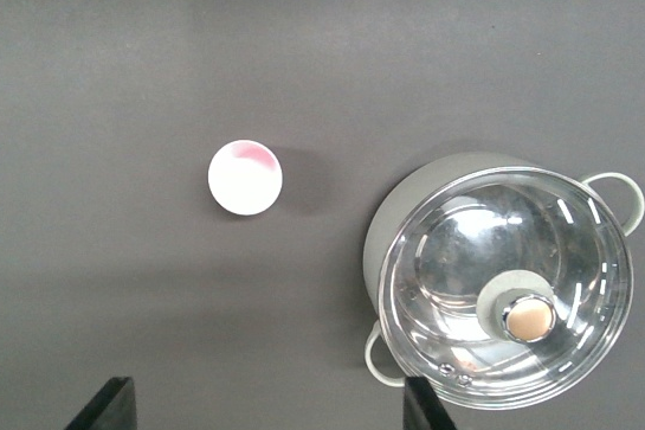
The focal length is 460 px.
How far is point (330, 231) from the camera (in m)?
0.564
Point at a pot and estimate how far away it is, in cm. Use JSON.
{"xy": [546, 248], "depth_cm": 51.1}
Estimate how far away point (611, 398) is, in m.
0.602
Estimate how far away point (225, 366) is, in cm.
61.3
